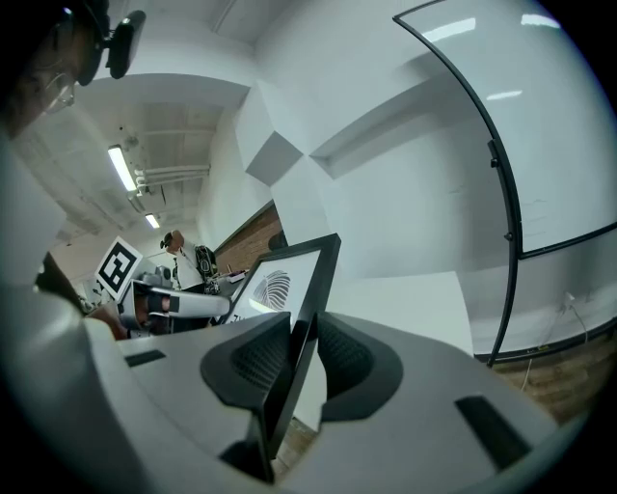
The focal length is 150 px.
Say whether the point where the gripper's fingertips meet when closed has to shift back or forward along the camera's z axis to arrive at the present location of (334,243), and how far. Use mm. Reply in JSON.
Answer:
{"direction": "forward", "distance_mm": 42}

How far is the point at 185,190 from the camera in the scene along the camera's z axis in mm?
2892

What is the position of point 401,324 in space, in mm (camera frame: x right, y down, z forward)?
(245, 218, 317)

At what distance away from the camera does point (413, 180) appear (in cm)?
57.5

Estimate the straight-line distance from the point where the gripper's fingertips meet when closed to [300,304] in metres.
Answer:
0.019

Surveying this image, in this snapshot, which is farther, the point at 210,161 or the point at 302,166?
the point at 210,161

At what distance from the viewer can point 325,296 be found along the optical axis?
125 mm

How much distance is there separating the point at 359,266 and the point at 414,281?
40.8 cm

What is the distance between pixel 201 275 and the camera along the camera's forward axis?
156.4 cm

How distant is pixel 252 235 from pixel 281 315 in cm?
191.8

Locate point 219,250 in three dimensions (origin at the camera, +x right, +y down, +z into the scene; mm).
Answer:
(-2200, 199, 3264)

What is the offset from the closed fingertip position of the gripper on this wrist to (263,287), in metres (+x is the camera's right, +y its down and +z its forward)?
(-0.044, -0.002, 0.052)

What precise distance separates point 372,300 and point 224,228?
2.432 metres

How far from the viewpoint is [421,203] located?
1.891ft

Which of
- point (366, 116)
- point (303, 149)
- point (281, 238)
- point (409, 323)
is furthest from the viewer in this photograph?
point (281, 238)

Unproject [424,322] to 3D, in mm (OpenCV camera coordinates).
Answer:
(294, 204, 284)

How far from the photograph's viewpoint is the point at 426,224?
1.915 feet

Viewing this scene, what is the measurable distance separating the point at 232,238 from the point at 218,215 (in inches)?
19.24

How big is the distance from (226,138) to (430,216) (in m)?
2.284

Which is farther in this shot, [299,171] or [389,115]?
[299,171]

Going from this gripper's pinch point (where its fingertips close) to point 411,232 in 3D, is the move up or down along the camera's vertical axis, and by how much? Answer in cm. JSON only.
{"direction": "up", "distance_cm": 10.5}

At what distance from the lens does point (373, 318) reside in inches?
15.17

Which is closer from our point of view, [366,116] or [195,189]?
[366,116]

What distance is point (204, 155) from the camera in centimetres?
216.2

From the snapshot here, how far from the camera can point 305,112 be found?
2.236 ft

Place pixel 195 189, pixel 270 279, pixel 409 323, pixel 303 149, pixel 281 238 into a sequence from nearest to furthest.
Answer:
pixel 270 279 → pixel 409 323 → pixel 303 149 → pixel 281 238 → pixel 195 189

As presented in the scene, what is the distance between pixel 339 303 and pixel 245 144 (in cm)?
110.5
